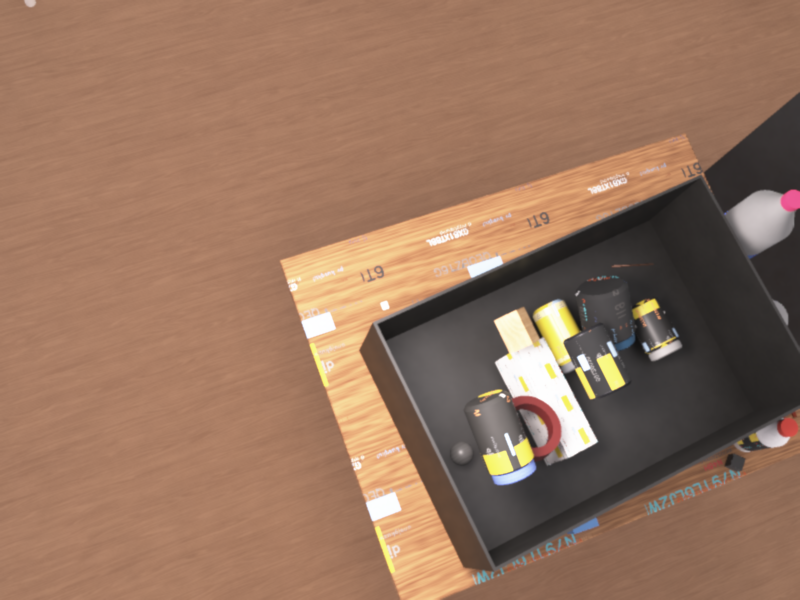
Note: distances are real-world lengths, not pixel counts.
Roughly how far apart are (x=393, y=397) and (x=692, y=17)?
2.039 m

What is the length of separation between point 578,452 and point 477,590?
0.984m

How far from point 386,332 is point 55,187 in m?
1.432

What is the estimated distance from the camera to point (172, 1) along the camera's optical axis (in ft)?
9.079

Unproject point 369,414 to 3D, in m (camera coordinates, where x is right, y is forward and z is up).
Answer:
(-0.052, 1.605, -0.193)

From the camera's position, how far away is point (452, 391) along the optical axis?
1631 millimetres

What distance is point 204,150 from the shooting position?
267.0 cm

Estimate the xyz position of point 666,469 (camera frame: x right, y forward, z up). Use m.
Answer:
(0.420, 1.496, -0.267)

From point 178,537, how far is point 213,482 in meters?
0.160

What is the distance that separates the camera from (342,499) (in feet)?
8.166

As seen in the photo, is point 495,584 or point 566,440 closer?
point 566,440

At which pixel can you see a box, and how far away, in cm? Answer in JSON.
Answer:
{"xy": [551, 388], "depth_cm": 158.0}

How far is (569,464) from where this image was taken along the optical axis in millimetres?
1628

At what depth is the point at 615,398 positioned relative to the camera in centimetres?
166.7

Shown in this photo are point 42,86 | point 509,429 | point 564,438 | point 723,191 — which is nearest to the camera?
point 509,429

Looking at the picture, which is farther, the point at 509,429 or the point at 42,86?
the point at 42,86

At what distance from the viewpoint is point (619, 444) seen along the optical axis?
164.8 centimetres

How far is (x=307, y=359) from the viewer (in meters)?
2.566
